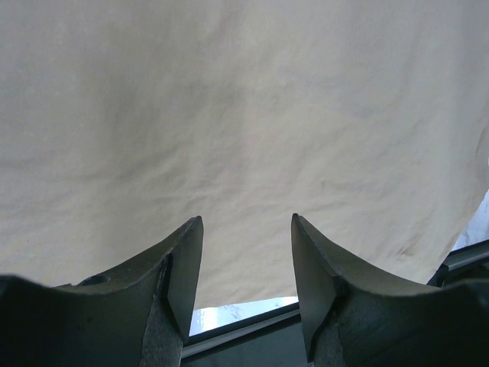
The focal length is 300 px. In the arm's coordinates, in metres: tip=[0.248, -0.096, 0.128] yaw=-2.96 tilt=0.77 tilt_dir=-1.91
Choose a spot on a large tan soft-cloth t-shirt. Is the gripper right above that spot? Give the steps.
Large tan soft-cloth t-shirt: at (153, 114)
Where the gripper would land: (186, 177)
Error right in the picture ≈ -0.024 m
Error up in the picture ≈ 0.053 m
Picture right, in the arm's axes = (cos(yaw), sin(yaw)) = (cos(-2.96), sin(-2.96)) = (-0.984, -0.181)
Picture up, in the arm's axes = (-sin(yaw), cos(yaw)) = (0.181, -0.984)
Move = error right · picture right + error up · picture up = -0.024 · (-0.984, -0.181) + 0.053 · (0.181, -0.984) = (0.033, -0.048) m
Goal = tip + move = (0.248, -0.096) + (0.033, -0.048) = (0.281, -0.144) m
Distance to move = √(0.033² + (-0.048)²) = 0.058 m
Lined up (within 0.02 m)? 0.058 ≥ 0.02, so no
